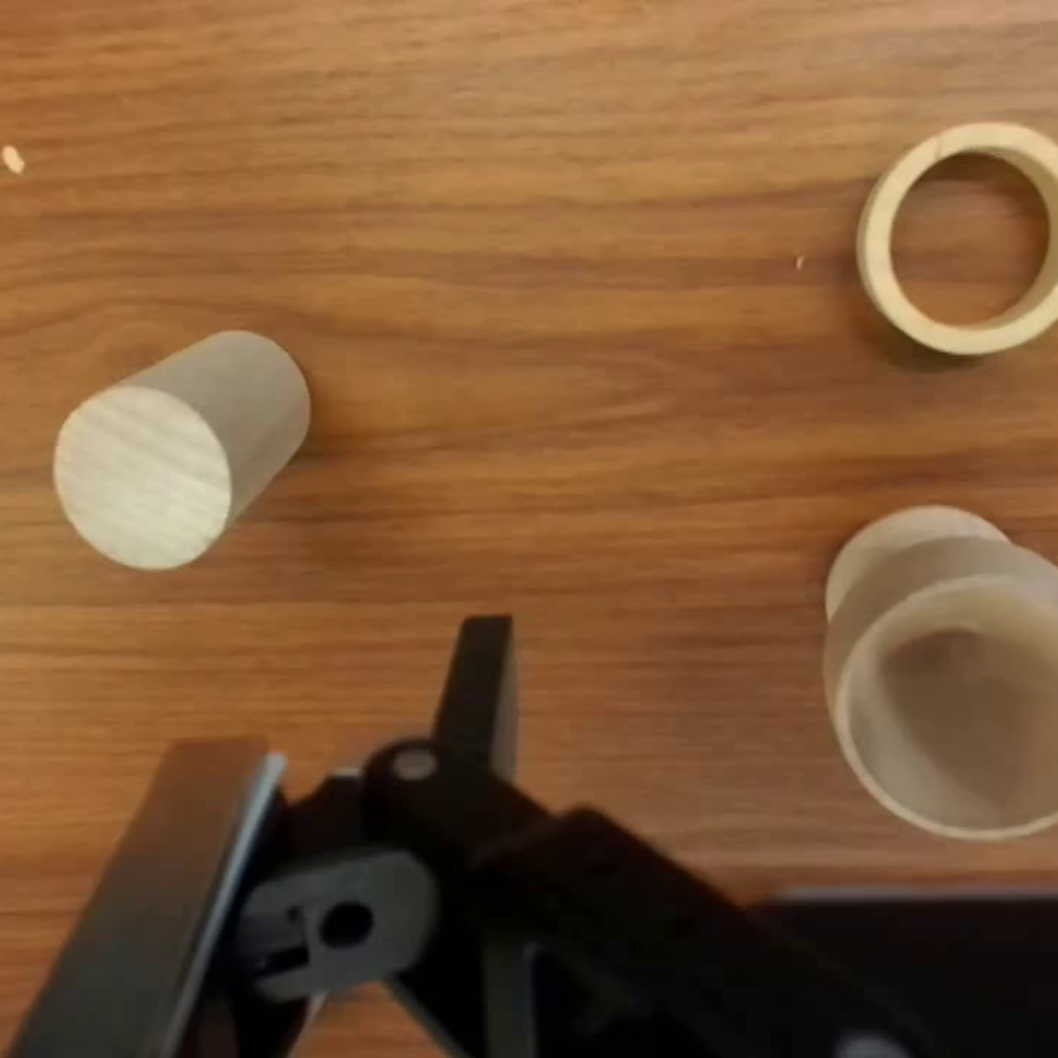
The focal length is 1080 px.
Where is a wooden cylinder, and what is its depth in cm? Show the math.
Location: (181, 438)
Opposite edges: (122, 382), (246, 507)
Size in pixels = sqrt((246 - 122)**2 + (507 - 382)**2) = 176 px
Real size ~ 2.9 cm
Distance = focal length * real size / size in pixels = 1080 * 2.9 / 176 = 17.8 cm
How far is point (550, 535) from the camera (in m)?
0.25
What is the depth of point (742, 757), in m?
0.26
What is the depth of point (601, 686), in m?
0.26
